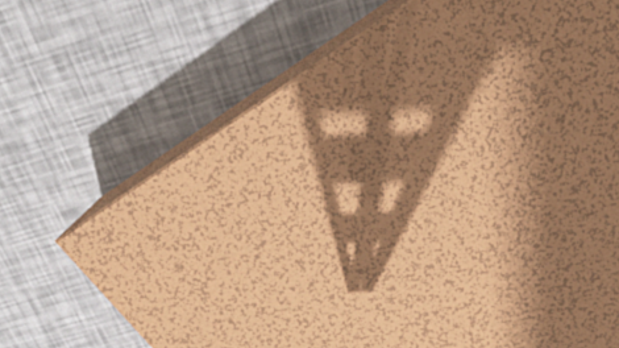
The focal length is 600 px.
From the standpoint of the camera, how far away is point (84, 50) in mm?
211

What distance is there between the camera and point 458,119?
0.563 ft

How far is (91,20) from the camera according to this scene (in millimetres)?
208

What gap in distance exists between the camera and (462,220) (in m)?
0.181

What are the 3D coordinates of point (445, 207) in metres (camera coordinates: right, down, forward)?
(0.041, 0.010, 0.180)

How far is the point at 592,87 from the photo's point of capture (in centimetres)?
16.7

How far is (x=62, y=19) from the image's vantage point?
0.684 ft

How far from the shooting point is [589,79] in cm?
16.6

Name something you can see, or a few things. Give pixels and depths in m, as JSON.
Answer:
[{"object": "box", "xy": [453, 224], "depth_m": 0.182}]

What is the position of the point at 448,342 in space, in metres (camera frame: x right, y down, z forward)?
(0.046, 0.055, 0.195)

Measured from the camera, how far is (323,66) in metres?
0.169
